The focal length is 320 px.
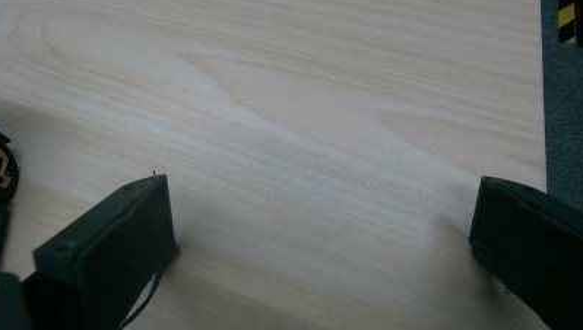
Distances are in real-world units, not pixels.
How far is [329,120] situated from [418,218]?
46 millimetres

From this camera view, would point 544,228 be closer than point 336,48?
Yes

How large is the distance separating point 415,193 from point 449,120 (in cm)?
3.4

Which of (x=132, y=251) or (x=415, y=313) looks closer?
(x=132, y=251)

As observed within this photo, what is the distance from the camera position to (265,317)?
0.088m

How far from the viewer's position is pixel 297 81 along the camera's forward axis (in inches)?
4.99

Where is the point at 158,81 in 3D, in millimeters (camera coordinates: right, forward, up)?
(-53, 128, 34)

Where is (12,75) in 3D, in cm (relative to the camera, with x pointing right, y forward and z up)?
(-11.4, 13.0, 3.7)

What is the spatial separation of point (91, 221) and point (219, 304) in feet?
0.145

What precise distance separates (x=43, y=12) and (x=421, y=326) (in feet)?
0.657

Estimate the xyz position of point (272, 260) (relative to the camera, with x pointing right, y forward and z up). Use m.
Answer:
(-0.006, 0.095, -0.029)

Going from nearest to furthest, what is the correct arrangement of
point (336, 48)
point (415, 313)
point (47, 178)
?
point (415, 313) < point (47, 178) < point (336, 48)

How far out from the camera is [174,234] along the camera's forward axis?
0.325 ft

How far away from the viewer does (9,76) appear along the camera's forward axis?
130 mm

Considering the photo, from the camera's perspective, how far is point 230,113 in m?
0.120

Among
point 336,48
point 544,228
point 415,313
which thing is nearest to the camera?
point 544,228

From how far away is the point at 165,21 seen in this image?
144mm

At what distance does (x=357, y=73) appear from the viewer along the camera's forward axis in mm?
128

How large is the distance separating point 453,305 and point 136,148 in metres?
0.114

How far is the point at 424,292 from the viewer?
3.55 inches

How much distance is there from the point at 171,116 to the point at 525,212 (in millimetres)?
112

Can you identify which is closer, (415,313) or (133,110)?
(415,313)

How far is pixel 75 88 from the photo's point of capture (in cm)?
12.6
